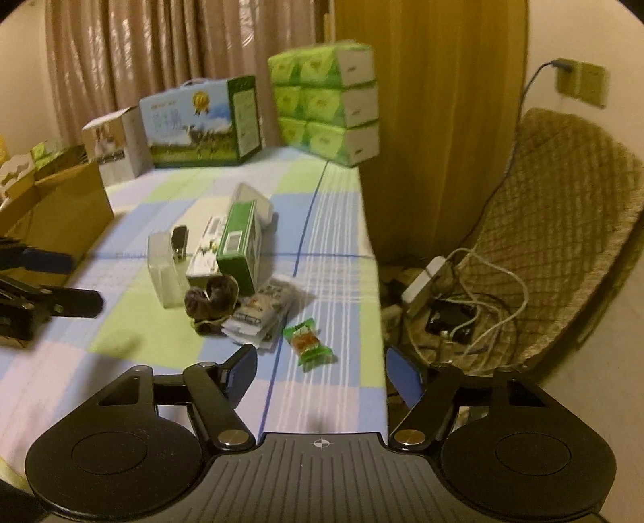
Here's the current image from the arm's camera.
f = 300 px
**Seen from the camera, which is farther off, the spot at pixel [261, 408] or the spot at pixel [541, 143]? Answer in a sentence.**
Depth comparison of the spot at pixel [261, 408] and the spot at pixel [541, 143]: the farther is the spot at pixel [541, 143].

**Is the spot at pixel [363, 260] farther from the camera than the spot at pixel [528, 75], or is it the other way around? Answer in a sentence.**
Checking the spot at pixel [363, 260] against the spot at pixel [528, 75], the farther from the camera turns out to be the spot at pixel [528, 75].

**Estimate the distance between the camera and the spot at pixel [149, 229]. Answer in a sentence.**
The camera sees the spot at pixel [149, 229] at a depth of 451 mm.

